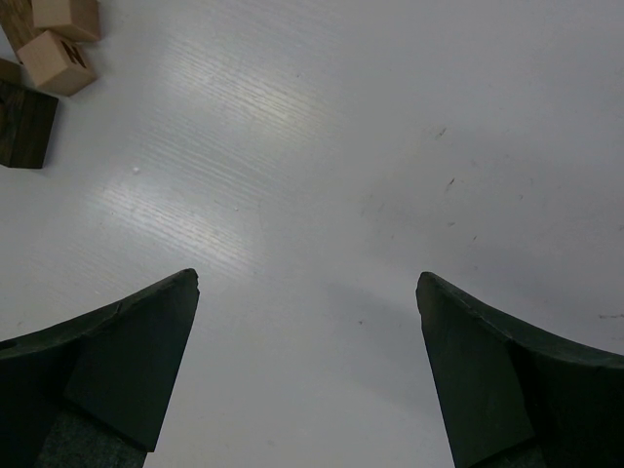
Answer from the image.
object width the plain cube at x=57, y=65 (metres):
0.040
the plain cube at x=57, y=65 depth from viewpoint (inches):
10.5
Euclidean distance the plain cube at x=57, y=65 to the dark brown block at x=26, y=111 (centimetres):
4.3
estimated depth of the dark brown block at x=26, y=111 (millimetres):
278
